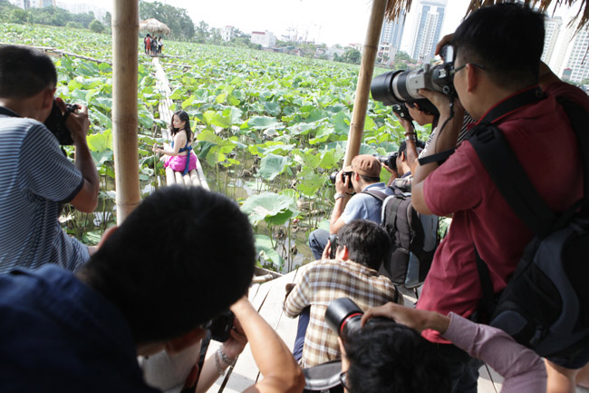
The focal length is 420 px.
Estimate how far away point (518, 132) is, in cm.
119.8
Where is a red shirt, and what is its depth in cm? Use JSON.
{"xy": [489, 207], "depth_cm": 122.3}
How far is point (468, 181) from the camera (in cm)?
121.5
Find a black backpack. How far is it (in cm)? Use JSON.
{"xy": [407, 239], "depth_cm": 218.3}
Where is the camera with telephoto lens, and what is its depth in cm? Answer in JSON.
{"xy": [416, 82], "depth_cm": 157.2}
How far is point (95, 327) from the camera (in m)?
0.736
